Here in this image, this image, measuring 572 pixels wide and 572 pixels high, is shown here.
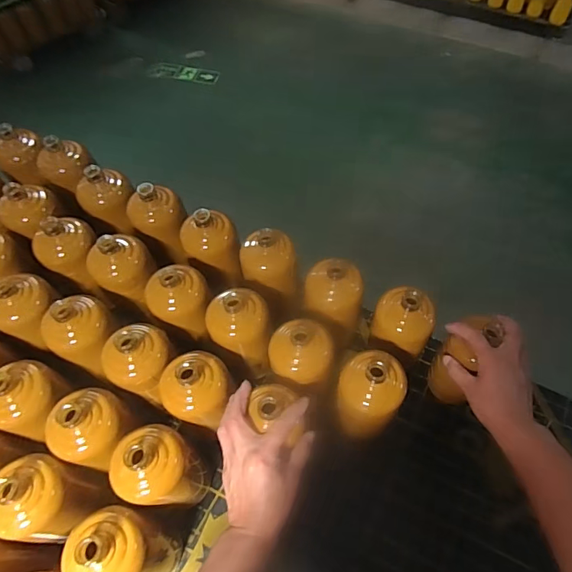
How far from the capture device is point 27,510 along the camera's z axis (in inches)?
18.71

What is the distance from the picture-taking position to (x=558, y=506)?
0.369 metres

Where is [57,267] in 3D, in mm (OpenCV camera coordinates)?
(-327, -26, 675)

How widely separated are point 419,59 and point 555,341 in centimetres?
160.9

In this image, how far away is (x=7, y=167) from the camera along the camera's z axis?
0.775 m

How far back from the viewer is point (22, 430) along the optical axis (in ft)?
1.793

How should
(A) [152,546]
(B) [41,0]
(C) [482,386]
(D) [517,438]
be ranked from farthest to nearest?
(B) [41,0] > (A) [152,546] > (C) [482,386] > (D) [517,438]

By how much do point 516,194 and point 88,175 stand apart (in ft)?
5.027

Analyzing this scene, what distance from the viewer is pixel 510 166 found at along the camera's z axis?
1.644 m

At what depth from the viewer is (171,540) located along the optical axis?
0.568 m

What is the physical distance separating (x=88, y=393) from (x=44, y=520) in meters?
0.134

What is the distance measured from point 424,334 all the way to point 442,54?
2.234 meters

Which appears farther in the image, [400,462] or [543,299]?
[543,299]

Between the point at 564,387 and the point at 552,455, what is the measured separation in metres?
1.424

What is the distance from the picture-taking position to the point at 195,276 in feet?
2.002

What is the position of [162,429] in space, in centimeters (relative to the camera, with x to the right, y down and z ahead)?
(-14.1, 16.8, 52.9)

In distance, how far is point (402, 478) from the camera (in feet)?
1.966

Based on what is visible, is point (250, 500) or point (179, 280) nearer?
point (250, 500)

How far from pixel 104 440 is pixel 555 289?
1654mm

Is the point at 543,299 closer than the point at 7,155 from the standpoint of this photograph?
No

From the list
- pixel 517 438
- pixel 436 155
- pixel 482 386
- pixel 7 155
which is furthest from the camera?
pixel 436 155

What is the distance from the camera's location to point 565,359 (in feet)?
5.102

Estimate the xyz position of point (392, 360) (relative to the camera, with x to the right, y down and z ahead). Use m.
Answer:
(0.132, 0.091, 0.522)
